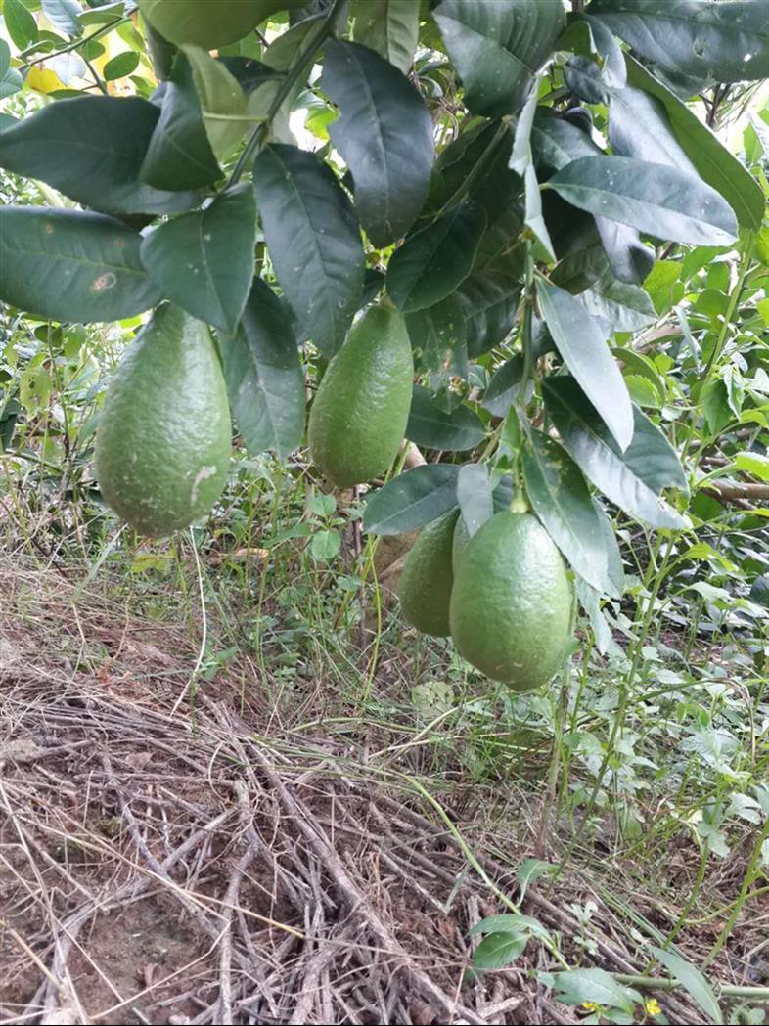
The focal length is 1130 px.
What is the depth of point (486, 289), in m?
0.724
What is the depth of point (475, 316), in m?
0.726
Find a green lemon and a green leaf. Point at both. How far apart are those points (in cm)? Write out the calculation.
Green lemon: at (165, 425), depth ≈ 54.1 cm
Green leaf: at (311, 243), depth ≈ 57.6 cm
Difference in the image plane ≈ 11.8 cm
Depth difference = 57.6 - 54.1 = 3.5 cm
Total distance = √(difference in the image plane² + depth difference²) = √(11.8² + 3.5²) = 12.3 cm
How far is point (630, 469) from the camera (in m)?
0.656
